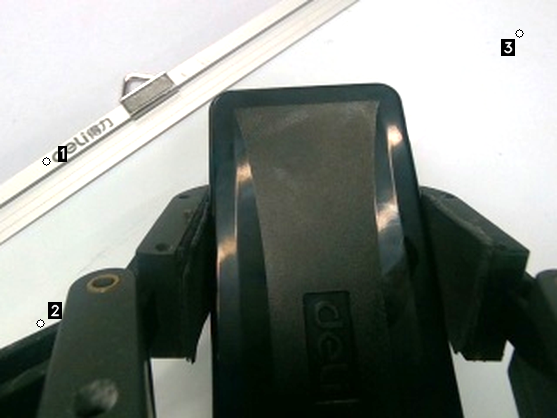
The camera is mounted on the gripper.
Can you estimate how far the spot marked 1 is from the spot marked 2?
The distance of the spot marked 2 from the spot marked 1 is about 5cm.

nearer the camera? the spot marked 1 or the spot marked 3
When the spot marked 1 and the spot marked 3 are compared by distance to the camera, the closer is the spot marked 1.

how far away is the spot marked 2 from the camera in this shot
The spot marked 2 sits 11cm from the camera.

